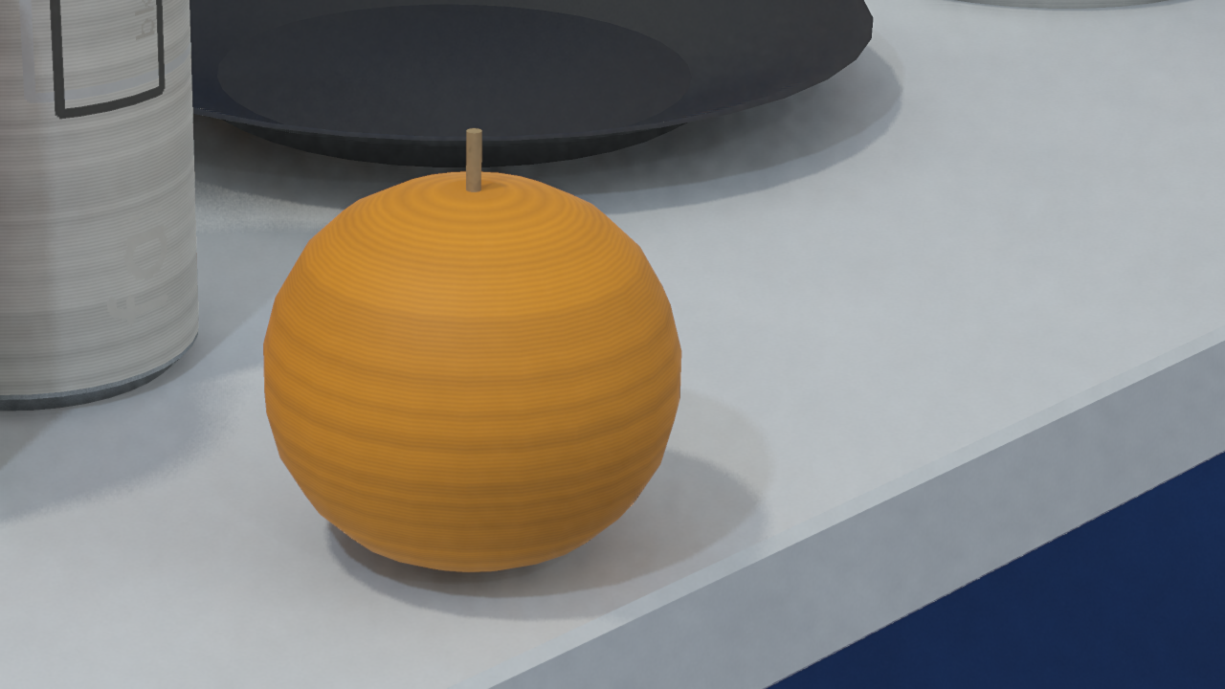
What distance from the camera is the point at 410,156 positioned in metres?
0.709

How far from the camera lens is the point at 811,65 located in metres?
0.740

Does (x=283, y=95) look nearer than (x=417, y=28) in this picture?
Yes

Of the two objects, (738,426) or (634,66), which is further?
(634,66)

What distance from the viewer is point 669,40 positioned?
799mm

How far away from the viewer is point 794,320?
63.6 centimetres

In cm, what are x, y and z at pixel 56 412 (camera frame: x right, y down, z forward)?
(-10.4, 1.3, 58.4)

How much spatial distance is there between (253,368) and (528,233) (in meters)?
0.121

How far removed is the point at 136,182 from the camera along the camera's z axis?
57.5 centimetres

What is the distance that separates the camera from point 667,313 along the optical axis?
516mm

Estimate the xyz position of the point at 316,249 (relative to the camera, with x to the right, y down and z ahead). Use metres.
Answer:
(-0.049, -0.016, 0.512)

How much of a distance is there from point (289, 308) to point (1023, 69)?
0.337 m

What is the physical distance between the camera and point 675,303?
0.643m

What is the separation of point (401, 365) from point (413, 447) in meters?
0.013

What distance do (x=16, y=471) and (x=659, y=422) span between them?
125 millimetres

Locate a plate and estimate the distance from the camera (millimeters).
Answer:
(504, 71), 774 millimeters

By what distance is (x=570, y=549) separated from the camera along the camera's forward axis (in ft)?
1.699

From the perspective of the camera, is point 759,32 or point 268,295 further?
point 759,32
